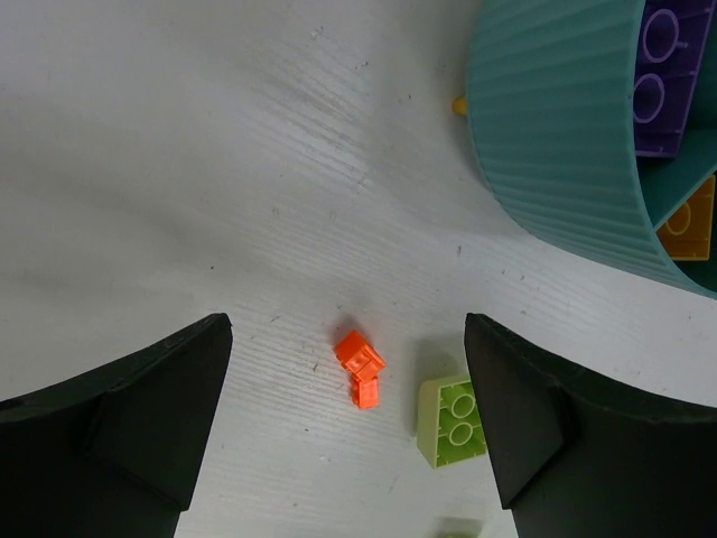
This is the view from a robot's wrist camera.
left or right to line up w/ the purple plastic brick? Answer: Right.
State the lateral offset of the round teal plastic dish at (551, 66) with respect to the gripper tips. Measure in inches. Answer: 2.3 inches right.
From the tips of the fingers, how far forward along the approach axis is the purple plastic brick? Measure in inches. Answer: 1.8 inches.
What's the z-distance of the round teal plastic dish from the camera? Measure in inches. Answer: 4.7 inches.
